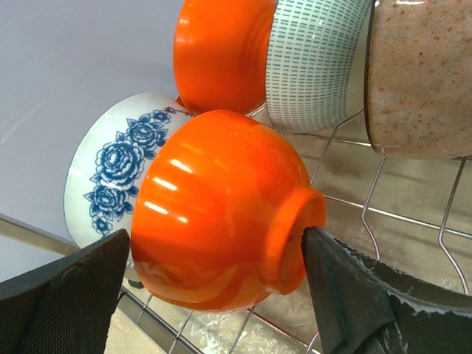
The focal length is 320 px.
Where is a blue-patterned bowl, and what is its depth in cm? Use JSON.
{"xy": [125, 139], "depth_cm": 17.0}
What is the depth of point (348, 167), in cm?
24.9
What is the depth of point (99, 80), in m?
0.367
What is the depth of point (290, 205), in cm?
13.8
